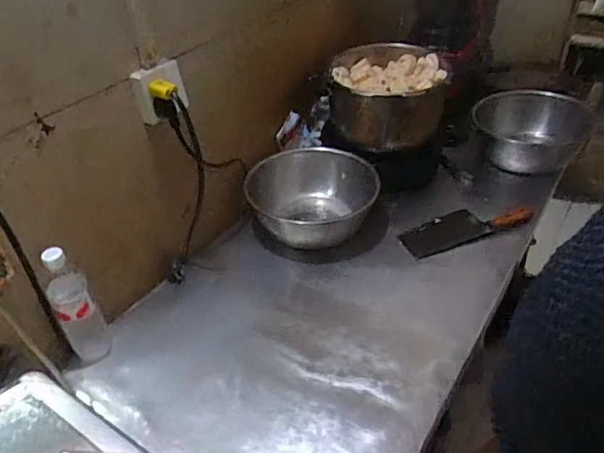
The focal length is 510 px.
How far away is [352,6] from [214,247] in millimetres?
664

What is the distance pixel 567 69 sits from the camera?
6.246 ft

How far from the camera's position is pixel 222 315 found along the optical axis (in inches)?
39.12

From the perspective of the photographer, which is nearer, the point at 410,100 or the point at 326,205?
the point at 410,100

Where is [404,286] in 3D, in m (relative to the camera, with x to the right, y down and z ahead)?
(0.211, 0.125, 1.052)

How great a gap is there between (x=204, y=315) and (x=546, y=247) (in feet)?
2.424

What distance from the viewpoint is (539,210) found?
1.170m

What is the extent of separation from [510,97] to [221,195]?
32.41 inches

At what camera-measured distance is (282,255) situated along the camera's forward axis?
113.1cm

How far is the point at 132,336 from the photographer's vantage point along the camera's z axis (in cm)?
97.3

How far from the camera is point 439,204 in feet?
3.972

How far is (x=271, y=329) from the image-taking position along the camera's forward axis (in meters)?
0.965

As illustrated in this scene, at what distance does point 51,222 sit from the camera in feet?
2.901

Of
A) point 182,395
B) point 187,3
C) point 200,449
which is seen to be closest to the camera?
point 200,449

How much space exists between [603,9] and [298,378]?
1911mm

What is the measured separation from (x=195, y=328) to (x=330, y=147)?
55.2cm

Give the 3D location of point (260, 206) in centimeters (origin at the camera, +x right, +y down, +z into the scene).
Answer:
(-10.1, -4.8, 123.6)

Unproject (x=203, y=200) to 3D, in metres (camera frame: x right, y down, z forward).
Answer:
(-0.226, -0.059, 1.164)

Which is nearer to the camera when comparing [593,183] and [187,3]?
[187,3]

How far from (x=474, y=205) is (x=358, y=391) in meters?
0.574

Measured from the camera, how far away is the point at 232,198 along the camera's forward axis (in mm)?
1198

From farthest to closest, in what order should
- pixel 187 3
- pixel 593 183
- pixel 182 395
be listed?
pixel 593 183
pixel 187 3
pixel 182 395

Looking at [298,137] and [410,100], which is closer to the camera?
[410,100]
